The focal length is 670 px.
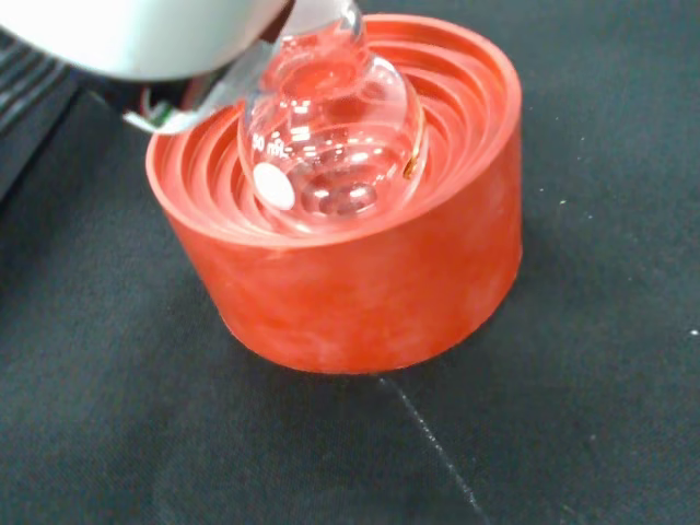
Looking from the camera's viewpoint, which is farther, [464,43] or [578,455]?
[464,43]

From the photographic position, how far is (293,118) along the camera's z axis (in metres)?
0.16

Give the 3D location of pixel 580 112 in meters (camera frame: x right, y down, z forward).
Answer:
(0.077, -0.051, 0.227)

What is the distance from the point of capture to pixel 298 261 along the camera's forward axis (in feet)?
0.47

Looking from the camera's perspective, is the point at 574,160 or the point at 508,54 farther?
the point at 508,54

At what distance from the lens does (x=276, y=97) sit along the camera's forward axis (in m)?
0.16

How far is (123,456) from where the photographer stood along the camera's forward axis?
0.544 ft

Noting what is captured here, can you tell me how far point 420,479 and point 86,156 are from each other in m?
0.19

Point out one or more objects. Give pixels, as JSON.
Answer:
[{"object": "red ribbed ring stand", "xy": [360, 272]}, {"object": "small clear round-bottom flask", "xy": [328, 141]}]

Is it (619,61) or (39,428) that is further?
(619,61)

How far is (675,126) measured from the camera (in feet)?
0.70

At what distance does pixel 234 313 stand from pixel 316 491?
0.05m

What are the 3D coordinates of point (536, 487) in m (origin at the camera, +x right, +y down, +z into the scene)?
(0.039, 0.048, 0.143)

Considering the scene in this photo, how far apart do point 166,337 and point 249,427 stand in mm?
42

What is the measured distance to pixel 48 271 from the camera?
0.22m

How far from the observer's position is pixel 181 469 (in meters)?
0.16

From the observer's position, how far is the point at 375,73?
0.527 feet

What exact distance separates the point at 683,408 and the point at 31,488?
0.504 feet
